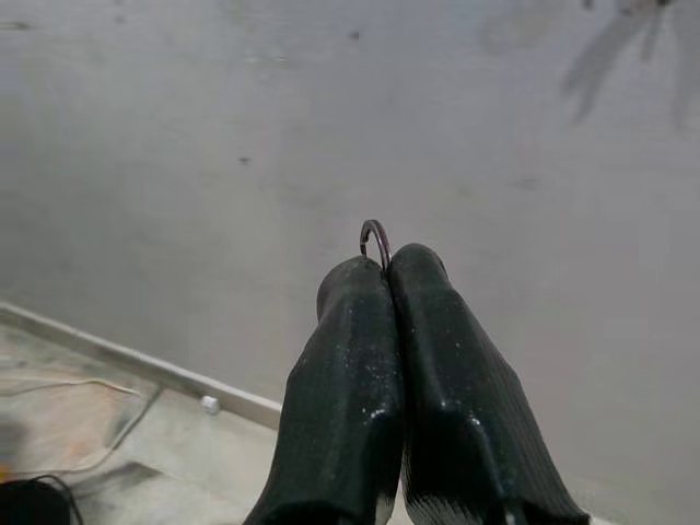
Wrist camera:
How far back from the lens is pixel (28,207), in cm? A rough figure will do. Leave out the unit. 93
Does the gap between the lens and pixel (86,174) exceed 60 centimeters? yes
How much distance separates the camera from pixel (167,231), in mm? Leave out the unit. 832
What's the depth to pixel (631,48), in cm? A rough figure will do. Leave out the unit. 41
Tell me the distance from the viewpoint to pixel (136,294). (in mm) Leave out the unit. 929
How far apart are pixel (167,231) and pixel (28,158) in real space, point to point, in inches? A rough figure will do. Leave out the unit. 13
